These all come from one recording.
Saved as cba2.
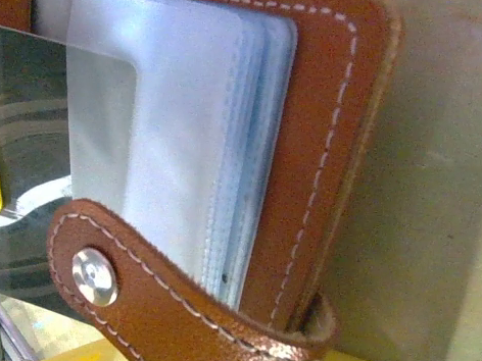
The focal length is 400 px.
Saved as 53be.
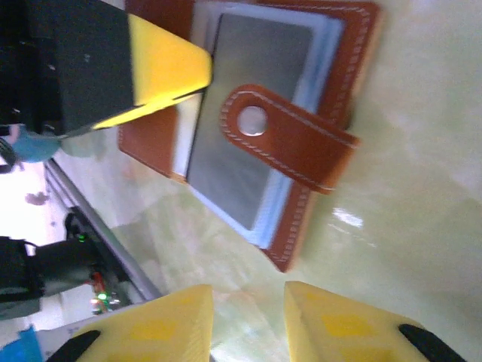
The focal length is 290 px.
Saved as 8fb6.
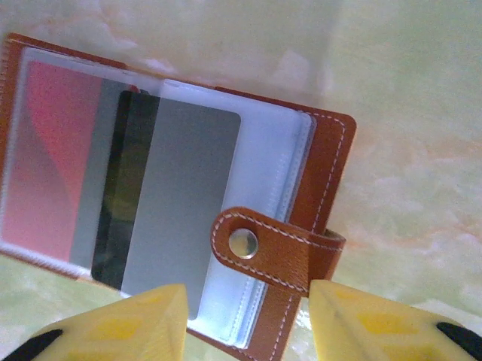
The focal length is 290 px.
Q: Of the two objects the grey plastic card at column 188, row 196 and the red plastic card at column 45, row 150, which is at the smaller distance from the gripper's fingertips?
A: the grey plastic card
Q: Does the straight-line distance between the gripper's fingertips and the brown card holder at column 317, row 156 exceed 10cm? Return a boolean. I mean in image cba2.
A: false
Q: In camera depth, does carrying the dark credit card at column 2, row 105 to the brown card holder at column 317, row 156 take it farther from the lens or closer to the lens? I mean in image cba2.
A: closer
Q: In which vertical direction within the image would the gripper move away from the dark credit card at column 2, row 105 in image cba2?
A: down
